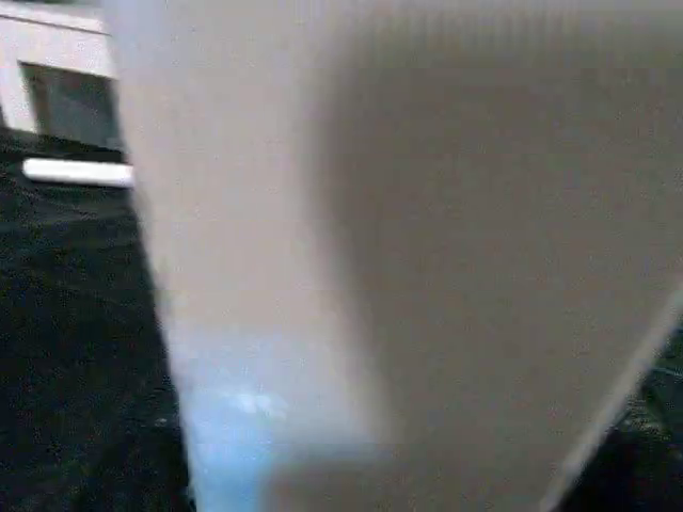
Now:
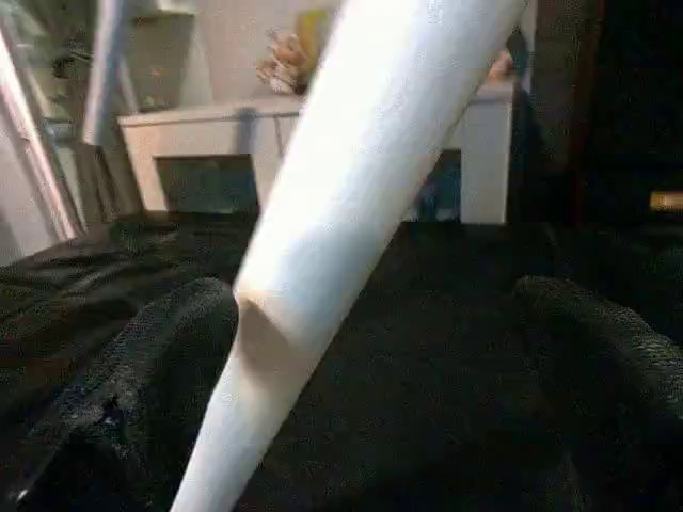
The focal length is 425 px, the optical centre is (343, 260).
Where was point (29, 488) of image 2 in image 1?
on the gripper
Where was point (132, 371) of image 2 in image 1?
on the gripper
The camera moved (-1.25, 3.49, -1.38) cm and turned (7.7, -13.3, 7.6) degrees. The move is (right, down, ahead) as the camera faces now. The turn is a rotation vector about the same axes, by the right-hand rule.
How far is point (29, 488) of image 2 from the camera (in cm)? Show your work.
Same point in image 1: it moves with the camera, so can't triangulate
Depth by eye ≈ 5.3 cm
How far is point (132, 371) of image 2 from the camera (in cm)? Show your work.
Same point in image 1: it moves with the camera, so can't triangulate
Depth by eye ≈ 6.9 cm
